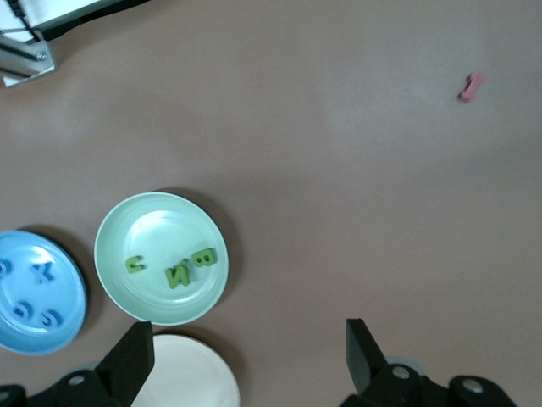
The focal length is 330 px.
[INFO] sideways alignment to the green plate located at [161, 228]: Left by 5.9 in.
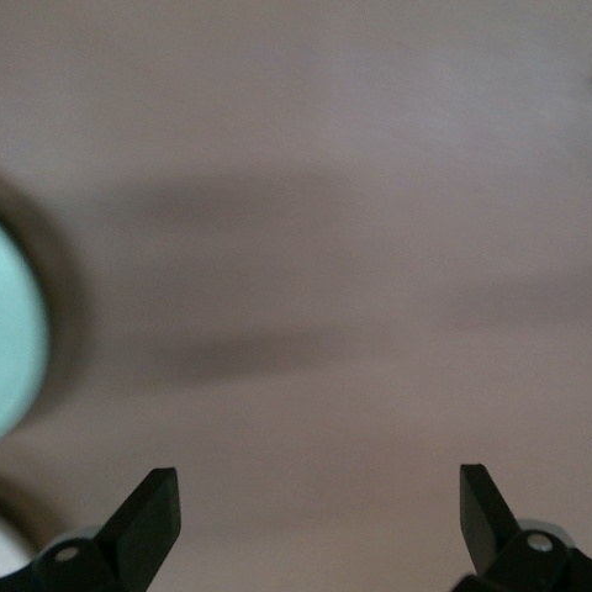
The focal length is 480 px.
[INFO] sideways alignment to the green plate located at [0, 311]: Left by 8.4 in.
